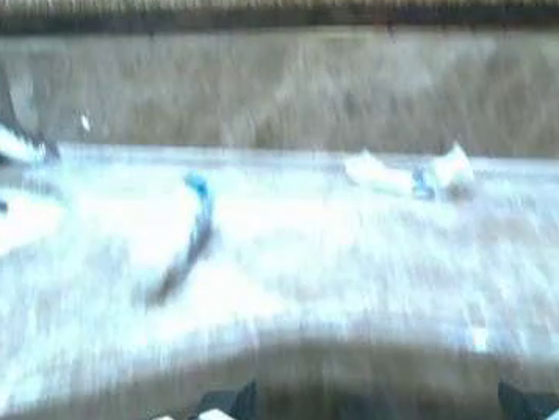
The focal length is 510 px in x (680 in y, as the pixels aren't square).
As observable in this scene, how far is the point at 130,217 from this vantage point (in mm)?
559

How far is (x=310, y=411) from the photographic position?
366 mm

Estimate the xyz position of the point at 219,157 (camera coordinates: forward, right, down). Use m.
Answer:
(0.753, -0.082, -0.056)

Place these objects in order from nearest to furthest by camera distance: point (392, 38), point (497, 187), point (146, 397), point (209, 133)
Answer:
point (146, 397) < point (497, 187) < point (392, 38) < point (209, 133)

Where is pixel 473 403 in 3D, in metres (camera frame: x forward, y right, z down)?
(0.331, 0.133, 0.099)

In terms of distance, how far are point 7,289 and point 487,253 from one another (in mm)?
393

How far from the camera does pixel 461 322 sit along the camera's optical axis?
337 millimetres

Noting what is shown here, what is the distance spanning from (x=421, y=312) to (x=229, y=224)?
231 mm

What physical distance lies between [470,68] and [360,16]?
5.95 inches

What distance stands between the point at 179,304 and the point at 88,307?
67mm

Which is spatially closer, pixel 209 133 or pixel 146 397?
pixel 146 397

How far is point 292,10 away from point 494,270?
411 millimetres

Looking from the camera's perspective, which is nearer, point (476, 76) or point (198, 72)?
point (476, 76)

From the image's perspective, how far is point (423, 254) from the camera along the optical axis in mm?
432

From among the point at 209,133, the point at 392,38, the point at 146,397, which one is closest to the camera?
the point at 146,397

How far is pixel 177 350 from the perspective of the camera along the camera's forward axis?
343mm

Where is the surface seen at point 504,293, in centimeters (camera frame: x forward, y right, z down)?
(36.3, 17.0, 4.7)

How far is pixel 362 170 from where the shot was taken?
625 millimetres

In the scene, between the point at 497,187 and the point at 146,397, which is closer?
the point at 146,397

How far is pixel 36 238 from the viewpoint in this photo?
0.524m

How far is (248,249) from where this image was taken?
0.468 m

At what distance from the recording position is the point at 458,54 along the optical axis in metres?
0.633

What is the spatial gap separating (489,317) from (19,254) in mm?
411
